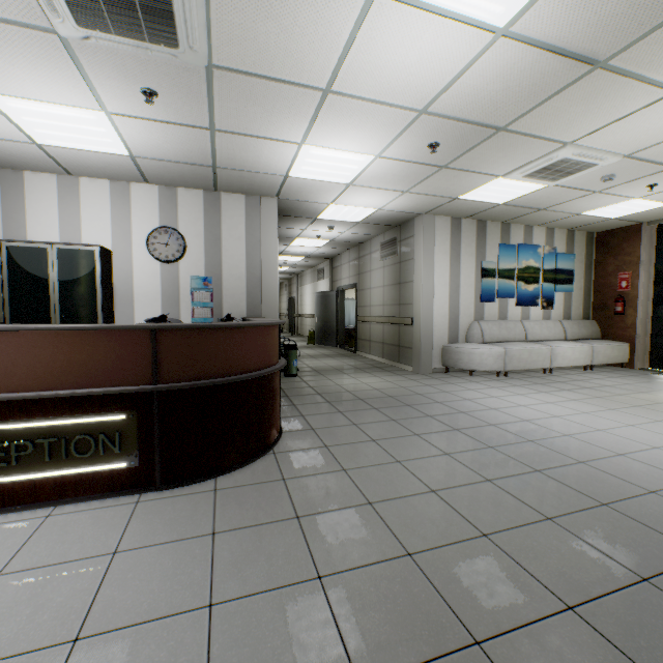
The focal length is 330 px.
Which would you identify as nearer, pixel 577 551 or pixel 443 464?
pixel 577 551

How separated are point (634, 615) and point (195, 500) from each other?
2.39 metres

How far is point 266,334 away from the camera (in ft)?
9.90

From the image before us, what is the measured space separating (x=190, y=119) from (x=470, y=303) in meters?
6.14

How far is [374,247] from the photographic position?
29.4 feet

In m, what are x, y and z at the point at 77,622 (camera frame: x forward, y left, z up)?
(1.39, 1.06, -1.22)

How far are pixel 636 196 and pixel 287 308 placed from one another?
17.4 m

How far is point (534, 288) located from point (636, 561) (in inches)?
283

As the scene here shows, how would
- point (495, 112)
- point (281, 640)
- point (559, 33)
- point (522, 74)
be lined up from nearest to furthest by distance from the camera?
point (281, 640) → point (559, 33) → point (522, 74) → point (495, 112)

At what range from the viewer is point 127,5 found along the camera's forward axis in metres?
2.10

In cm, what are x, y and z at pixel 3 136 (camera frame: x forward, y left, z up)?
(379, 374, 223)

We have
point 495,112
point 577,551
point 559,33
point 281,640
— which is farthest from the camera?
point 495,112

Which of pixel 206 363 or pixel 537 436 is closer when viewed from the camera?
pixel 206 363

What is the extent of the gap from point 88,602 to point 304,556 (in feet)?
3.21

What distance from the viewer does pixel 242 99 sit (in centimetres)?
313

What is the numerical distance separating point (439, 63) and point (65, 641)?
13.5ft

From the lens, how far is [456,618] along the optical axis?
4.60 ft

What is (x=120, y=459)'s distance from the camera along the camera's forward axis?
2.30 metres

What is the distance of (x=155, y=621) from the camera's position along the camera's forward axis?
54.8 inches

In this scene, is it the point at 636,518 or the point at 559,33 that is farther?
the point at 559,33

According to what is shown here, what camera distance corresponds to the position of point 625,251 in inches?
304

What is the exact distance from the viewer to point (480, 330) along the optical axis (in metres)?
7.12

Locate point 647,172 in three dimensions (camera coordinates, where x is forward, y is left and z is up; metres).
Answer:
(4.73, -4.52, 2.27)
